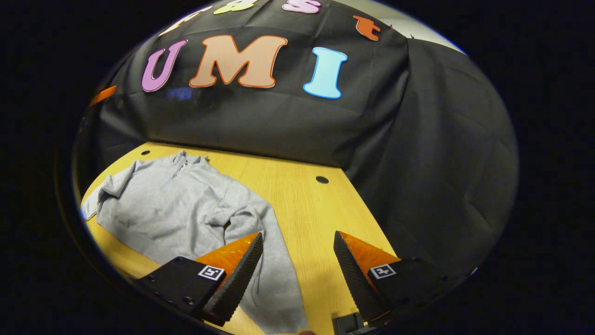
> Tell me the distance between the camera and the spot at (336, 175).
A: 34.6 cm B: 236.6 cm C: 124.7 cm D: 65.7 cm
D
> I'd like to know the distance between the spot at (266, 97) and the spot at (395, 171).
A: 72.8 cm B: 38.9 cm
A
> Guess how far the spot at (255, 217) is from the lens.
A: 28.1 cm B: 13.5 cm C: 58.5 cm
A
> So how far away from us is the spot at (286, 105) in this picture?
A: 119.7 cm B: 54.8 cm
B
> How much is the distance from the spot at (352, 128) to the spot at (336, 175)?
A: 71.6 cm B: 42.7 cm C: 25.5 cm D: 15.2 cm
C
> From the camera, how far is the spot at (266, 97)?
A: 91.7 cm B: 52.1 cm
B
